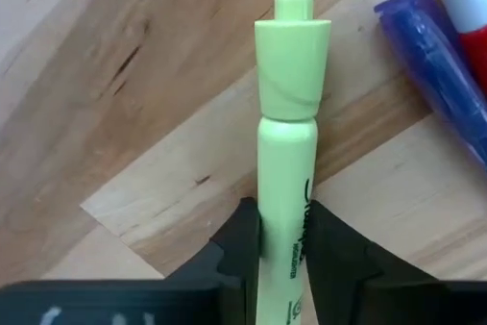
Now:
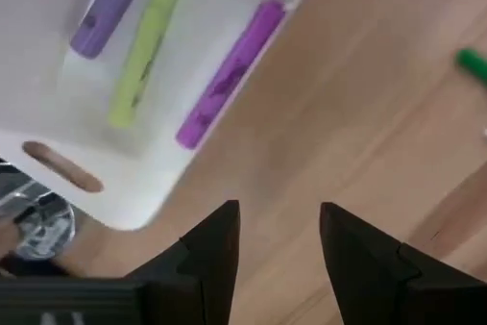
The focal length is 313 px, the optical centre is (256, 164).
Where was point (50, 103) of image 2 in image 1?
out of view
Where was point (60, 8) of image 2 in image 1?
out of view
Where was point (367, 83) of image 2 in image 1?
out of view
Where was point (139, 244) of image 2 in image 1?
out of view
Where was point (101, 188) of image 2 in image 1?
out of view
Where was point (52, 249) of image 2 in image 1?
out of view
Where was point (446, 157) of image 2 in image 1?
out of view
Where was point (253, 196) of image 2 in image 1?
out of view
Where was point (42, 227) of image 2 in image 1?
out of view
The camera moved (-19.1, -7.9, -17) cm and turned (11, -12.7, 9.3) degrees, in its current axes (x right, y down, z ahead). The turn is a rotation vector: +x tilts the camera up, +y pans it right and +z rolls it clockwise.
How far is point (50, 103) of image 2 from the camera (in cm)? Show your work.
Match in image 1: out of view, so can't triangulate
Depth by eye ≈ 22.2 cm
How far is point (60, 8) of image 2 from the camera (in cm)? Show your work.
Match in image 1: out of view, so can't triangulate
Depth by eye ≈ 20.0 cm
